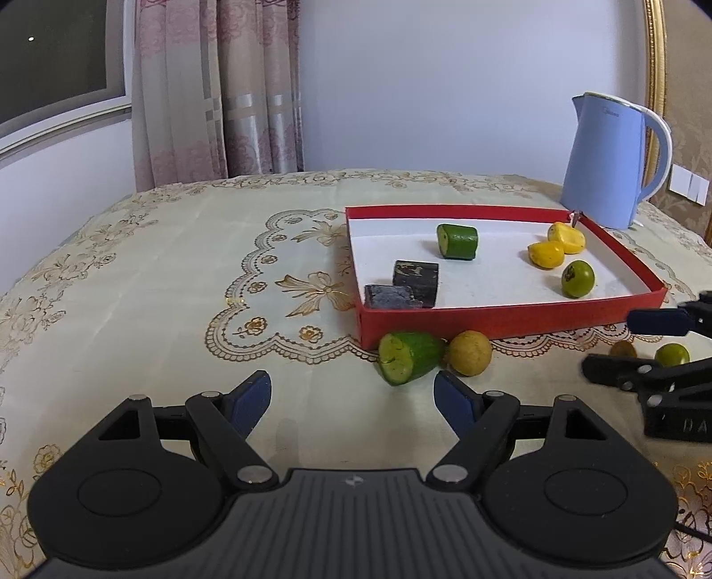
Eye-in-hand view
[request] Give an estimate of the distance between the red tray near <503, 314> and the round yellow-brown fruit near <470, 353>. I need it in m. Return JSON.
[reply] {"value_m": 0.042}
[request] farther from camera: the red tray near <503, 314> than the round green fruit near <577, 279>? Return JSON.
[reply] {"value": false}
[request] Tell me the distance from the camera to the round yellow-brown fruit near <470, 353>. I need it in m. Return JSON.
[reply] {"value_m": 0.192}
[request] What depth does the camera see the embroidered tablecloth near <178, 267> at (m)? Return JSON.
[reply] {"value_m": 0.323}
